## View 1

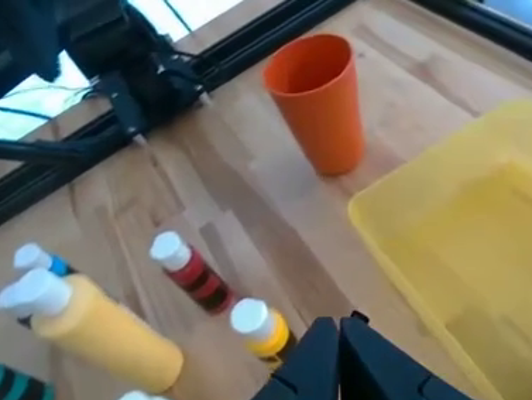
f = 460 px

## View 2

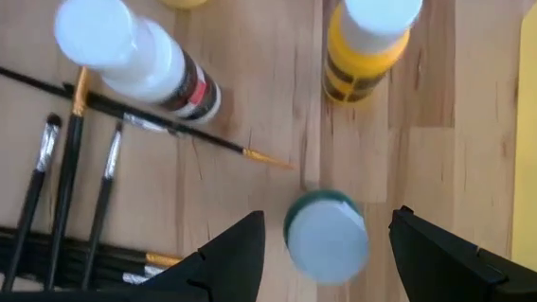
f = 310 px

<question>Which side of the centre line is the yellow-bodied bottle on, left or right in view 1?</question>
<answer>Left.</answer>
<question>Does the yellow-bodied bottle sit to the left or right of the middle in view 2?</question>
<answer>Right.</answer>
